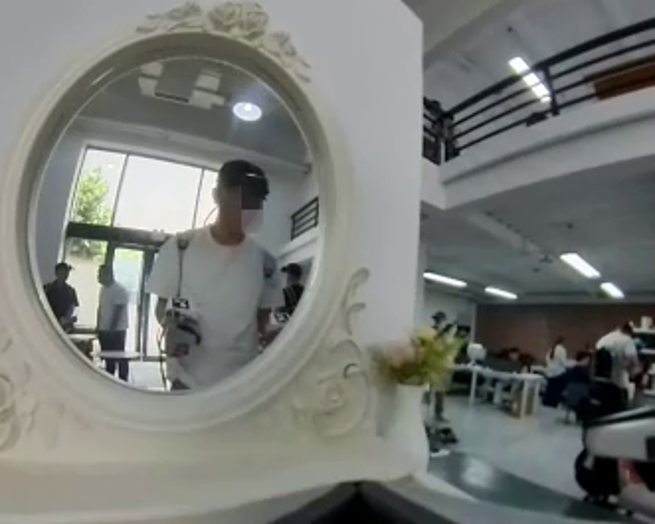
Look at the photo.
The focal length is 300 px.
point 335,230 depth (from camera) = 21.5 inches
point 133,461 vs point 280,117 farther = point 280,117
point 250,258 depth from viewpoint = 20.4 inches
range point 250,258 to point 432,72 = 184.3 inches
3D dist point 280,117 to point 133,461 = 25.2 inches
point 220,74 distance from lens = 21.6 inches
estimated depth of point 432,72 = 156.3 inches
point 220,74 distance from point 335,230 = 15.0 inches
